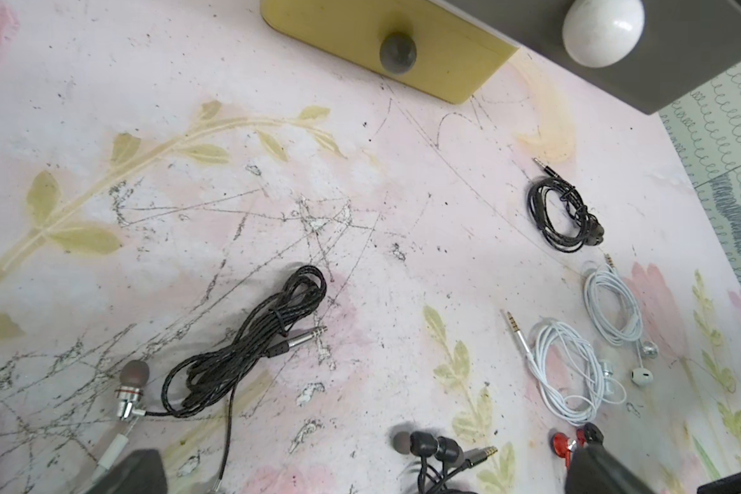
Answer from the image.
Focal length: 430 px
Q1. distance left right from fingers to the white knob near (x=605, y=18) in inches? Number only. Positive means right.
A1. +3.6

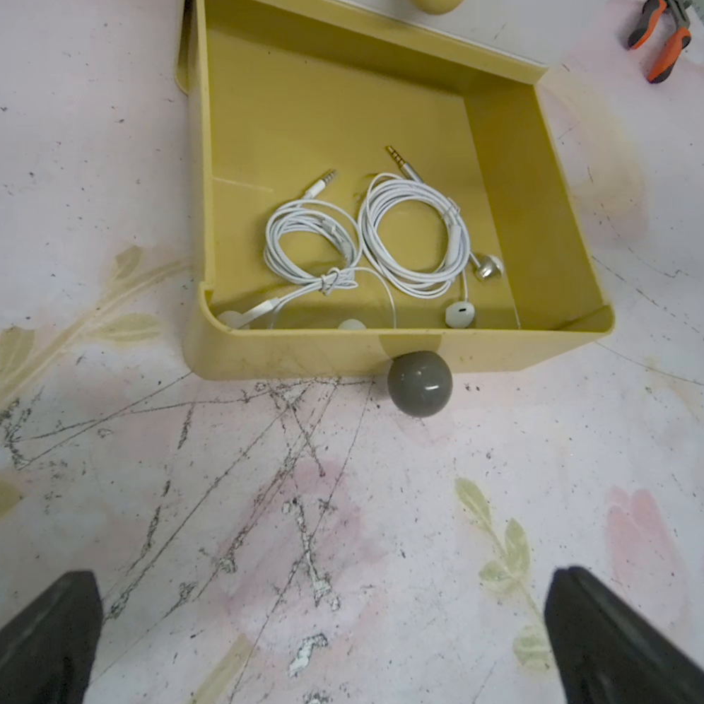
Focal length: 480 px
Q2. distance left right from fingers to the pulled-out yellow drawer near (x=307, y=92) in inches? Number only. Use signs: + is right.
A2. -0.4

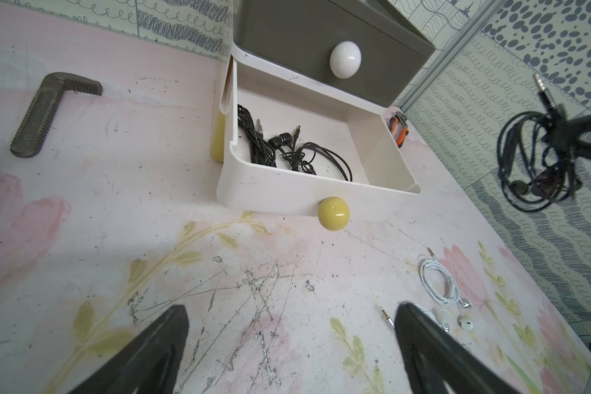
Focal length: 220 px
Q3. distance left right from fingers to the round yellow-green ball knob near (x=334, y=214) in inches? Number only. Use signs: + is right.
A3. +1.4

